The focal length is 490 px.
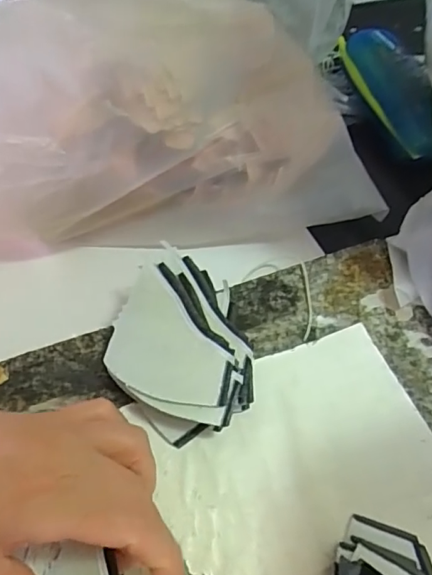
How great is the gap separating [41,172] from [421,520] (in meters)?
0.287

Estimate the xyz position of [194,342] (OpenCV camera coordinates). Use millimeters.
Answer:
(-13, 32, 286)

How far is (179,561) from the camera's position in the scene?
0.701ft

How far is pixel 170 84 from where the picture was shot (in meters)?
0.292

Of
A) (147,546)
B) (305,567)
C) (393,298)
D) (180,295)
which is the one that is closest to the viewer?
(147,546)

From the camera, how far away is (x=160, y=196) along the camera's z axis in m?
0.360

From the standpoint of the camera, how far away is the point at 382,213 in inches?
15.06

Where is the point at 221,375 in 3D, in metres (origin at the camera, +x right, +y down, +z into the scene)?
(0.003, 0.049, 0.276)

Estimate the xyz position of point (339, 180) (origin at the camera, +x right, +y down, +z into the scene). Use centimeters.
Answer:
(9.5, -8.3, 39.0)

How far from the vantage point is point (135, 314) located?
0.300m

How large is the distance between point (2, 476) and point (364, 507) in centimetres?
18.3

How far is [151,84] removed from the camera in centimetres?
28.5

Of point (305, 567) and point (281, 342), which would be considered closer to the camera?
point (305, 567)

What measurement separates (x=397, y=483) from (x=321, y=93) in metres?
0.271

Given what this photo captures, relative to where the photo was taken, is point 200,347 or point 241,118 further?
point 241,118

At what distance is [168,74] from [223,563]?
270 millimetres

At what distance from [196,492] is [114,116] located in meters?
0.217

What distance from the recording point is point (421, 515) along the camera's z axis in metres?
0.266

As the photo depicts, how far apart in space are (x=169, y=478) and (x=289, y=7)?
14.58 inches

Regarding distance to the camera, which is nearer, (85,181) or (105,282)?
(85,181)

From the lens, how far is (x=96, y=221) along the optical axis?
36.8cm

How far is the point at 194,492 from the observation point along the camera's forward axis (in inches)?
10.56

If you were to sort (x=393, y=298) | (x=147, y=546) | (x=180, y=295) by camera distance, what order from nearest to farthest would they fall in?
(x=147, y=546) → (x=180, y=295) → (x=393, y=298)
